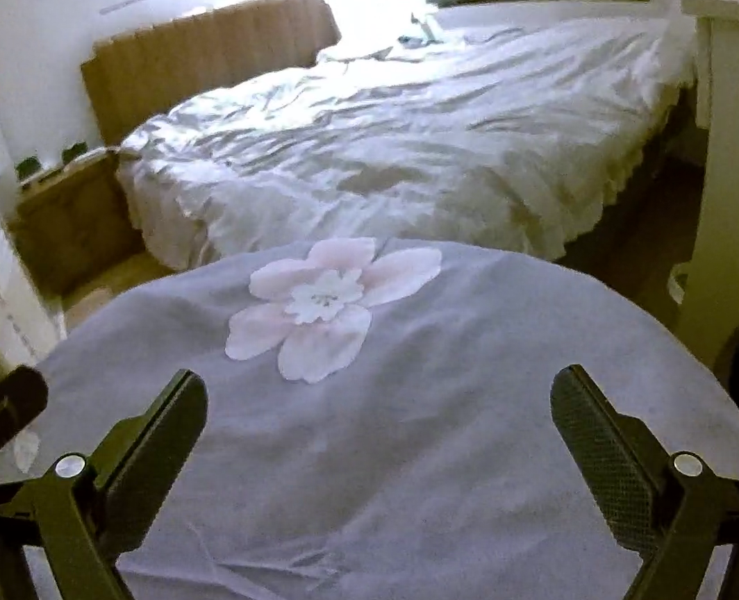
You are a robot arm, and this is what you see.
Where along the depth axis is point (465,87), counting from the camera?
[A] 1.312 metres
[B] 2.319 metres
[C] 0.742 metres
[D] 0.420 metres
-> [A]
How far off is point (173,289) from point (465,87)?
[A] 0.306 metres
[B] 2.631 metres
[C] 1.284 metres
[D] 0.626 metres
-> [C]
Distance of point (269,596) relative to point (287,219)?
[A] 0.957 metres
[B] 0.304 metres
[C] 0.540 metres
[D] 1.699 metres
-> [C]
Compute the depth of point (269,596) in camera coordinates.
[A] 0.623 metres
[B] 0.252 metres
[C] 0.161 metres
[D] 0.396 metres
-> [C]
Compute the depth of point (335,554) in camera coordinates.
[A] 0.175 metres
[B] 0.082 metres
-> [A]
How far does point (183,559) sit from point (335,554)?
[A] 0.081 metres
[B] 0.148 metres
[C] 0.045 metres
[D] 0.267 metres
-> [A]
